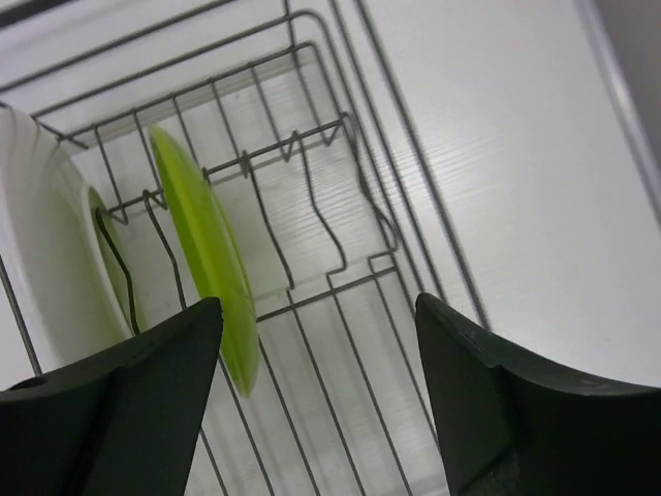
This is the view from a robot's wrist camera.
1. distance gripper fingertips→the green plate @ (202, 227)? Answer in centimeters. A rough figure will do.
Estimated at 6 centimeters.
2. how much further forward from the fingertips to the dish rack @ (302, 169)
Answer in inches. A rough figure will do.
Around 6 inches to go.
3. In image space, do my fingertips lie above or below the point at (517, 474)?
The fingertips appear above the point at (517, 474) in the frame.
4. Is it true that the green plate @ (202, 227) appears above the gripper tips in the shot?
Yes.
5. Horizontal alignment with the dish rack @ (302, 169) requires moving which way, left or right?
Looks like left.
